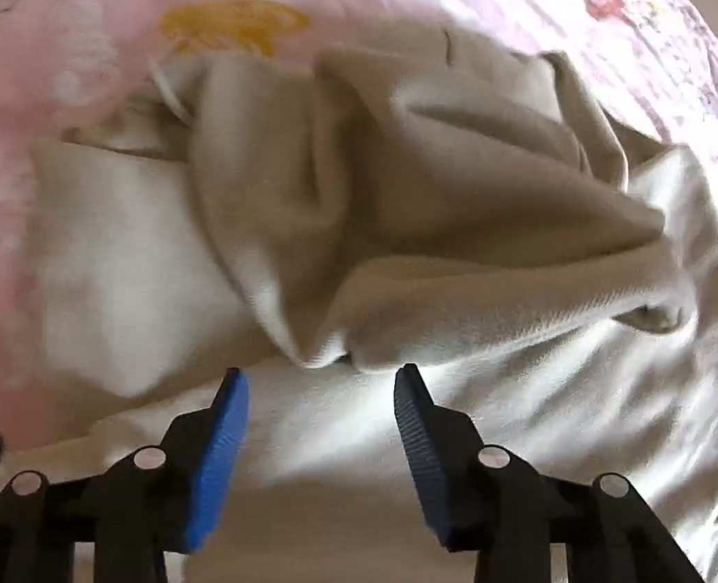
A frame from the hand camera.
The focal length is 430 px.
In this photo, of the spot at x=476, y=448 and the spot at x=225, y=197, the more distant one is the spot at x=225, y=197.
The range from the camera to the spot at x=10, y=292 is 17.3 centimetres.
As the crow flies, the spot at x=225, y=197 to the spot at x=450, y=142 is 11.0 centimetres.
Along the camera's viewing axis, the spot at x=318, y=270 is 19.7 centimetres out.
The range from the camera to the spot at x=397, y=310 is 16.0 centimetres.
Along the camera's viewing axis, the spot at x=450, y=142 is 16.8 centimetres out.
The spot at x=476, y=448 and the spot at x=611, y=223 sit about 13.6 centimetres from each other.
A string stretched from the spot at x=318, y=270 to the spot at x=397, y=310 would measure 5.2 centimetres.
